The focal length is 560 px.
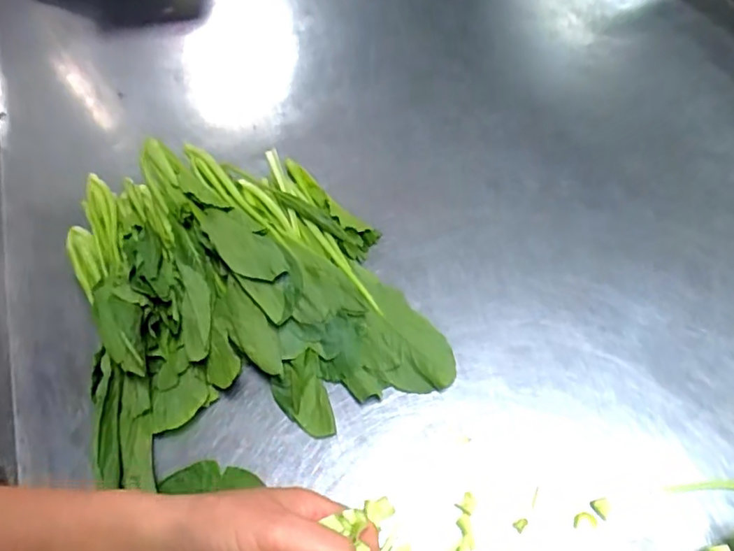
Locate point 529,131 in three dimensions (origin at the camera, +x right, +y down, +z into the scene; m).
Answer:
(0.201, -0.178, 0.688)

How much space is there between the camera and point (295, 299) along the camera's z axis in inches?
22.05

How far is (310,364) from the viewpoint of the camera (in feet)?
1.795

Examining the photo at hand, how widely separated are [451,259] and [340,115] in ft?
0.797

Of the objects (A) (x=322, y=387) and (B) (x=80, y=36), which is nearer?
(A) (x=322, y=387)

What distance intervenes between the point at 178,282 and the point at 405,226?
263mm

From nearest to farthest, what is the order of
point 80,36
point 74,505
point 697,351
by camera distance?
point 74,505 < point 697,351 < point 80,36

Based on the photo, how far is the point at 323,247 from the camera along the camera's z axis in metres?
0.624

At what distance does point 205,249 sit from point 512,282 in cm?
32.7

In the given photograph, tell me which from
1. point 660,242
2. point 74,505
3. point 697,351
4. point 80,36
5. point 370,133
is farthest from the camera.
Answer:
point 80,36

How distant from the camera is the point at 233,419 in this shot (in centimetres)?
55.4

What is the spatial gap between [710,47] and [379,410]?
0.667 metres

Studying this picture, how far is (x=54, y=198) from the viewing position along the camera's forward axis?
2.346ft

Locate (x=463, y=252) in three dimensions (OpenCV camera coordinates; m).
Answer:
(0.109, -0.026, 0.624)

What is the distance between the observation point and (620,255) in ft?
2.002

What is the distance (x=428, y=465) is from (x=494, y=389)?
98 millimetres

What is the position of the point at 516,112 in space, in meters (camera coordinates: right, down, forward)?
(0.188, -0.206, 0.702)

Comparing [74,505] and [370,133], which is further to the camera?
[370,133]

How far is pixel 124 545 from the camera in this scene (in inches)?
11.49

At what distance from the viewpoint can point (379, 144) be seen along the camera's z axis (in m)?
0.690

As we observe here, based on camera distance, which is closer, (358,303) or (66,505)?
(66,505)

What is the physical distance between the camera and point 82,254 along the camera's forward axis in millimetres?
651

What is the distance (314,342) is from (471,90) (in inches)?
14.72
